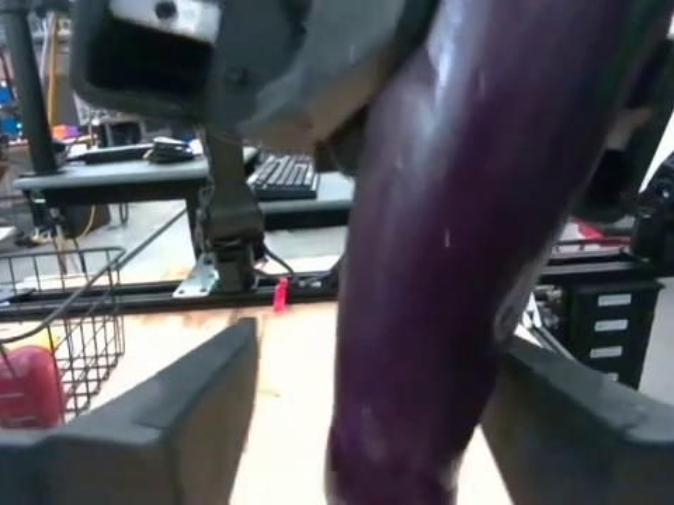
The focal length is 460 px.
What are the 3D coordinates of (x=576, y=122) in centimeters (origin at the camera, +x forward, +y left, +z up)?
(6.4, -3.3, 1.8)

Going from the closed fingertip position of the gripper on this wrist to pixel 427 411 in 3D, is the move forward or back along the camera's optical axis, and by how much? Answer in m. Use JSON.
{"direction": "back", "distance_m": 0.029}

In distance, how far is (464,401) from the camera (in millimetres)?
82

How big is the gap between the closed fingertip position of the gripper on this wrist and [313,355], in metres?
0.409

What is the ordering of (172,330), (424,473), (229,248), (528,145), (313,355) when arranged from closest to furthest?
(528,145), (424,473), (313,355), (172,330), (229,248)

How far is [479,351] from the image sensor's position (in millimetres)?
78

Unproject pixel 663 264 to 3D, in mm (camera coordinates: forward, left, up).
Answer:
(643, -452, -17)

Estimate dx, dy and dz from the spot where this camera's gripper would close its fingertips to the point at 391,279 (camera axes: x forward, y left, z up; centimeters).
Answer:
(-3.5, -0.3, 1.6)

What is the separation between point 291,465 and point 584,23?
0.362m

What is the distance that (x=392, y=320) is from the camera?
0.076 metres

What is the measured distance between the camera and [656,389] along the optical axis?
1.637 meters

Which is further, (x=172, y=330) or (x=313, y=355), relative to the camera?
(x=172, y=330)

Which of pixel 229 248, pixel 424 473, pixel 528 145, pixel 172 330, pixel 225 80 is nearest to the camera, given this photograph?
pixel 528 145

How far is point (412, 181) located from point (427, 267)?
14 millimetres

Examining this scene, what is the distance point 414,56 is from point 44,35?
47.31 inches

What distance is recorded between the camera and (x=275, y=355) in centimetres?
51.0

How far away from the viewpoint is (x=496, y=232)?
70 millimetres

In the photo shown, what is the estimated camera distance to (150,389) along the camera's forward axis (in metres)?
0.068

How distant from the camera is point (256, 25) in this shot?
0.380ft

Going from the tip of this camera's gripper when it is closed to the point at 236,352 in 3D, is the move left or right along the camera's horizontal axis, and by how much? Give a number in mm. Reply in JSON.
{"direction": "left", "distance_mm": 25}

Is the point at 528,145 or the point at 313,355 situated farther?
the point at 313,355

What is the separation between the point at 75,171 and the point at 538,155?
112.8 centimetres

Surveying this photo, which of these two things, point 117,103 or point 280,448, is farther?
point 280,448

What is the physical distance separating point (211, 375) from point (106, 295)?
0.609 m

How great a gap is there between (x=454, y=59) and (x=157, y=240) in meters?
3.762

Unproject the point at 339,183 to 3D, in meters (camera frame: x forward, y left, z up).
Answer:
(1.117, -0.003, 0.170)

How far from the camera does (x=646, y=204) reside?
624mm
